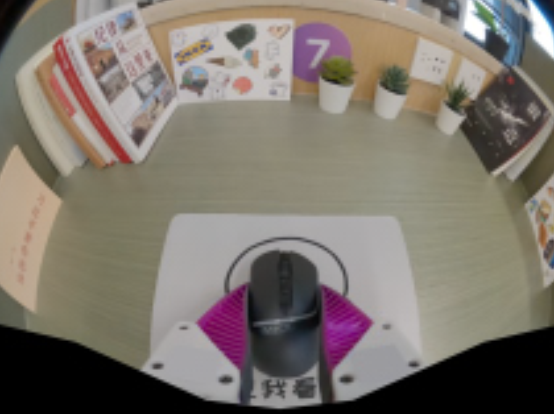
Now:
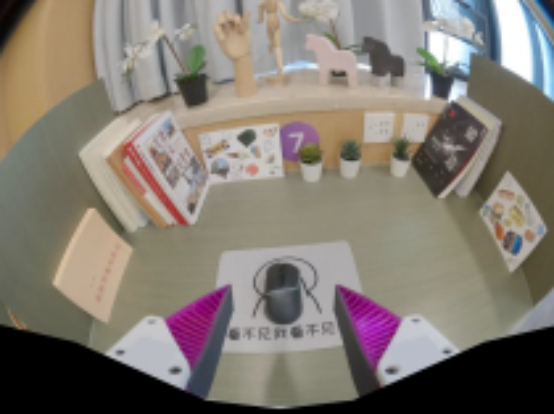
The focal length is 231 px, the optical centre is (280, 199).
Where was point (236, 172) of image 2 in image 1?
[217, 87]
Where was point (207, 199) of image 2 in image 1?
[167, 125]
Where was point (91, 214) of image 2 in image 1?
[13, 154]
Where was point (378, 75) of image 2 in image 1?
[433, 6]
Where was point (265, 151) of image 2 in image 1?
[266, 58]
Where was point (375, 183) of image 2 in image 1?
[422, 133]
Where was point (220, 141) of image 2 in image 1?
[199, 39]
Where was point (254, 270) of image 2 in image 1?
[230, 257]
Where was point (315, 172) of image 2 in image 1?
[340, 99]
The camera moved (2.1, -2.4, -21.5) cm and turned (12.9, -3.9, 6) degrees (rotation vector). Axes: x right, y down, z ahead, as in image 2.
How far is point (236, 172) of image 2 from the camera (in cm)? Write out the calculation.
Match in image 1: (217, 87)
Lens distortion: too large to triangulate
Depth ~ 61.4 cm
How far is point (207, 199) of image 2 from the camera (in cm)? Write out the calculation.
Match in image 1: (167, 125)
Lens distortion: too large to triangulate
Depth ~ 58.3 cm
